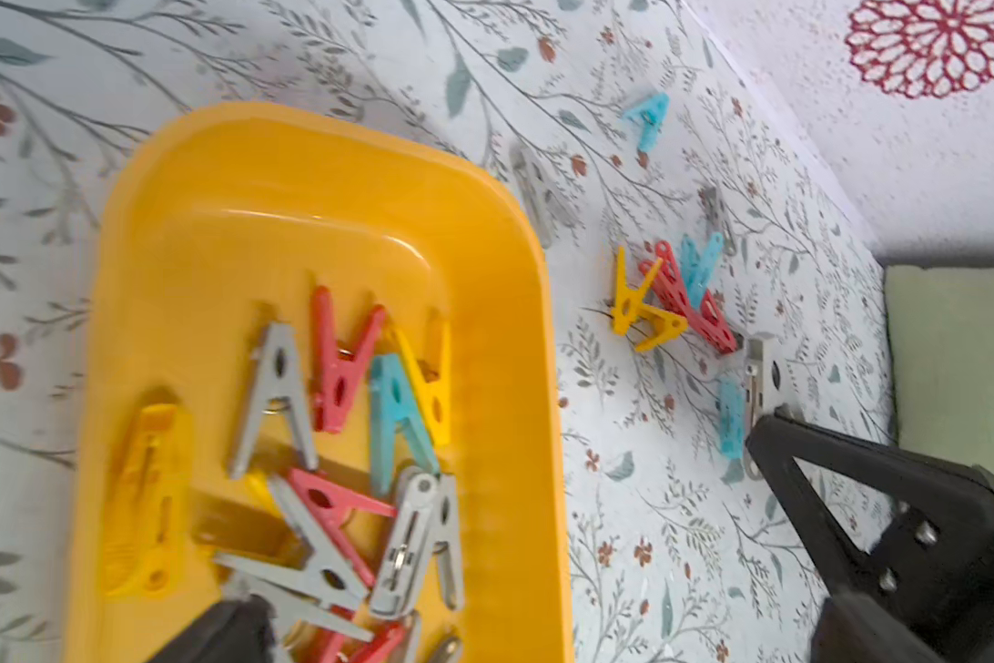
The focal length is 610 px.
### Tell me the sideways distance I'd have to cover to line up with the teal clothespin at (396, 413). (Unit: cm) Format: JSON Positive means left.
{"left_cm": 6.9}

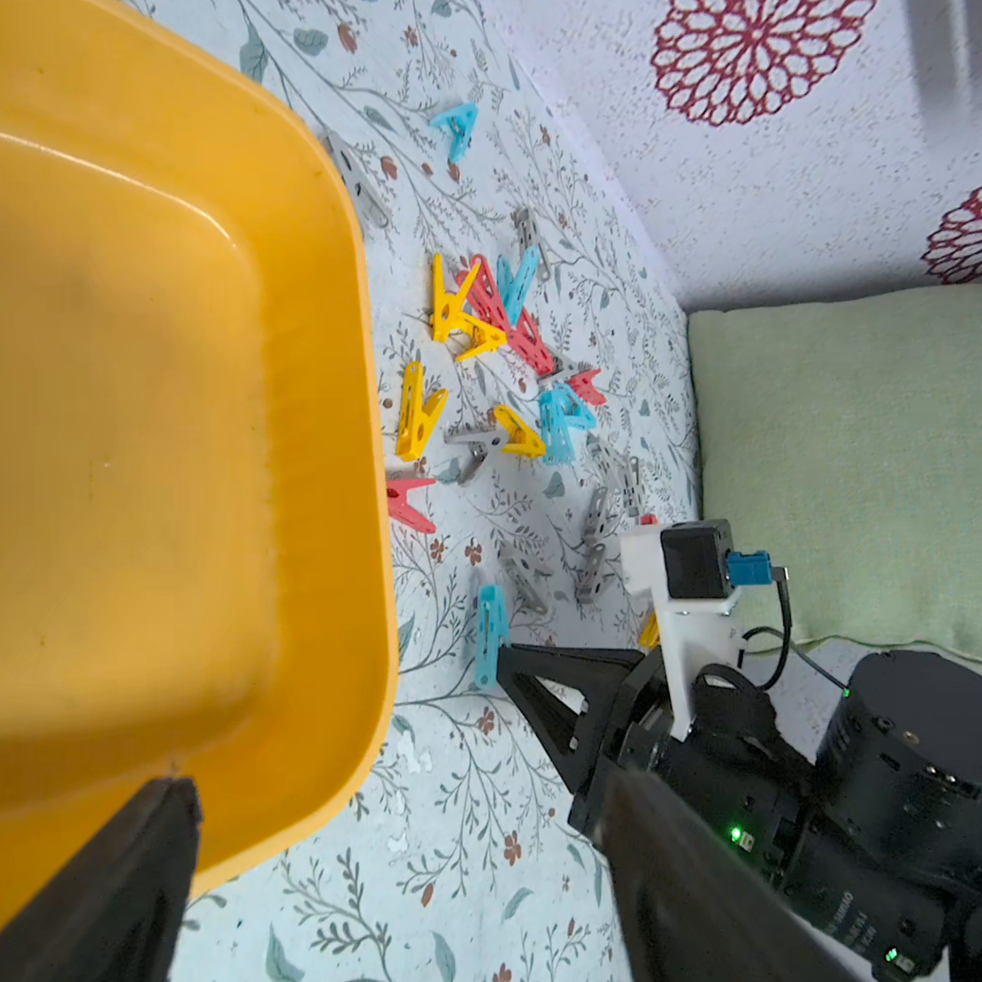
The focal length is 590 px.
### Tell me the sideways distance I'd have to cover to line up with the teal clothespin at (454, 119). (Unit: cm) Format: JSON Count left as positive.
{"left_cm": -2.9}

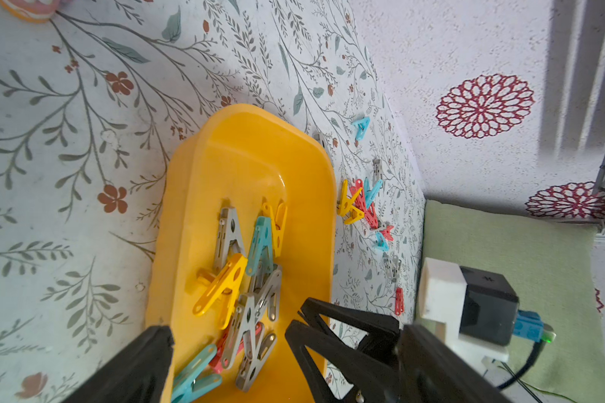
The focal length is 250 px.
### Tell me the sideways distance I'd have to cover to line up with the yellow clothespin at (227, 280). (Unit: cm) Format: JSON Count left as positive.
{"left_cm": 5.3}

